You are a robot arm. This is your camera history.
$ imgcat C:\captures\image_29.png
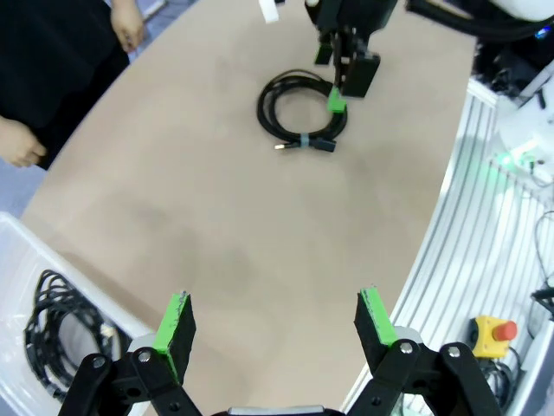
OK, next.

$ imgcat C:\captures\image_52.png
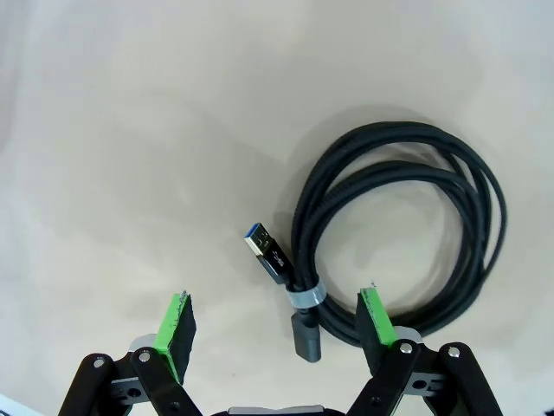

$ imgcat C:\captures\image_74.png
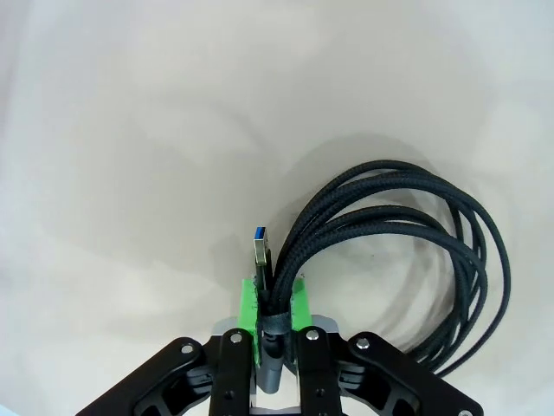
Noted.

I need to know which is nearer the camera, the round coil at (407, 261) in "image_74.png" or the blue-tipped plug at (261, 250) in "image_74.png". the blue-tipped plug
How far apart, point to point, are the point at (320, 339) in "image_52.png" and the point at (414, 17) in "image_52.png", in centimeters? 20.5 centimeters
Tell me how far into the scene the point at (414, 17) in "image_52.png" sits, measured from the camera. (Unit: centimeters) 14.0 centimeters
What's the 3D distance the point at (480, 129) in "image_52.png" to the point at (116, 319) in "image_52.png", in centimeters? 26.4 centimeters
